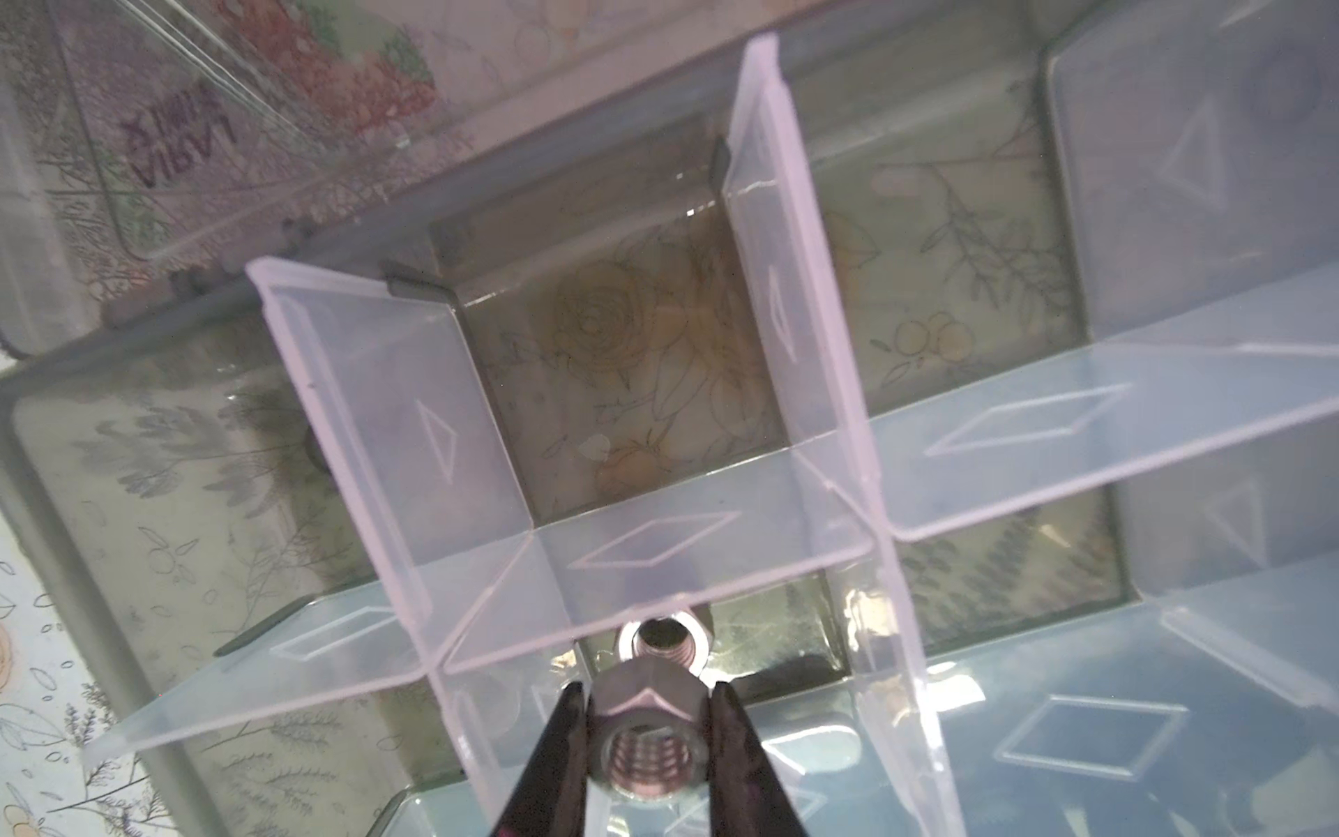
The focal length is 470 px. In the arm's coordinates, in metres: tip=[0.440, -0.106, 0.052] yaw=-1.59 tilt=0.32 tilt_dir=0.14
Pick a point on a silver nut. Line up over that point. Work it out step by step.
Silver nut: pixel (644, 754)
Going straight down, the gripper lands at: (655, 697)
Gap right in the image ≈ -0.002 m
Gap up in the image ≈ -0.004 m
Image right, in the arm's axes = (cos(yaw), sin(yaw)) = (cos(-1.59), sin(-1.59)) = (-0.019, -1.000)
Image up, in the arm's axes = (-sin(yaw), cos(yaw)) = (1.000, -0.019)
Move = gap right * image right + gap up * image up = -0.002 * (-0.019, -1.000) + (-0.004) * (1.000, -0.019) = (-0.004, 0.002) m
Goal = tip + move = (0.440, -0.106) + (-0.004, 0.002) = (0.436, -0.104) m
Length of the move = sqrt((-0.004)^2 + 0.002^2) = 0.004 m
Lined up before moving (within 0.02 m)? 0.004 < 0.02, so yes
